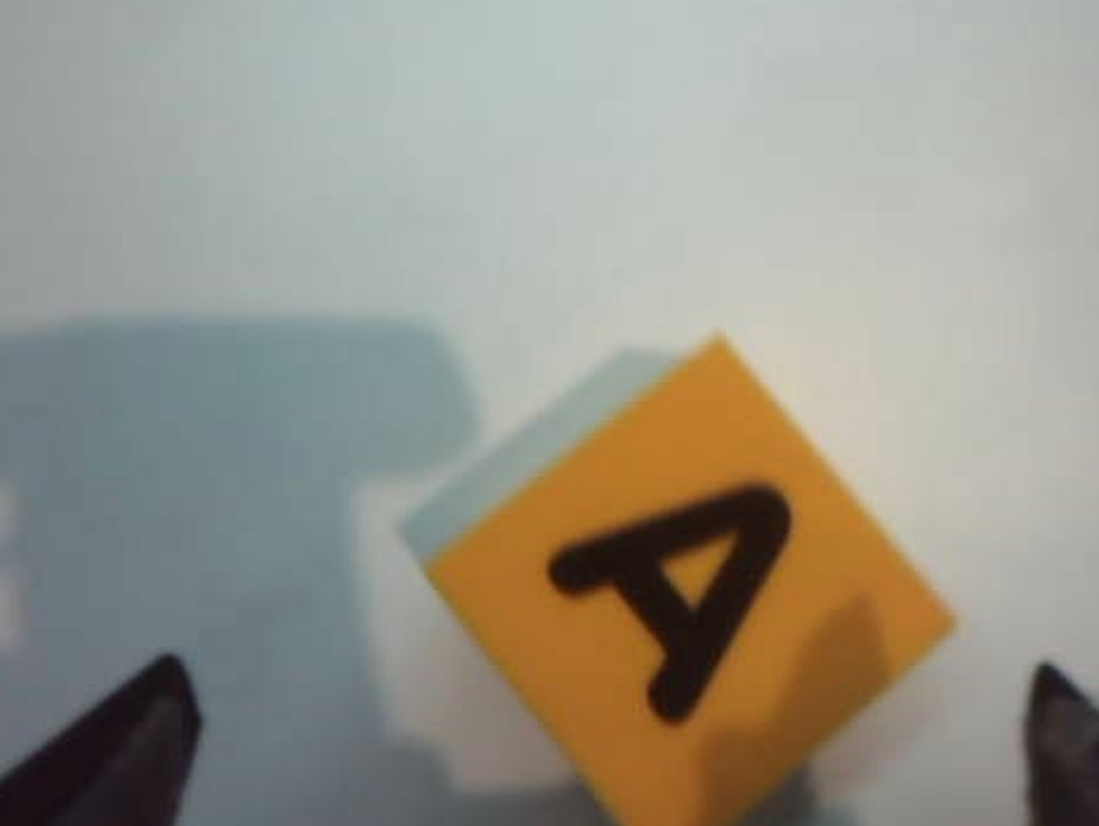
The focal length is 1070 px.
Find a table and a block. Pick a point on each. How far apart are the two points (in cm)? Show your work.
Table: pixel (878, 57), depth ≈ 20.4 cm
Block: pixel (685, 619), depth ≈ 13.7 cm
Difference across the image ≈ 9.2 cm
Depth difference = 20.4 - 13.7 = 6.7 cm
Distance = sqrt(difference across the image^2 + depth difference^2) = sqrt(9.2^2 + 6.7^2) = 11.4 cm
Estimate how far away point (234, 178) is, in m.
0.19
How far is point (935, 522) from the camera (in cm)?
19.1
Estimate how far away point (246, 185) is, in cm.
19.3
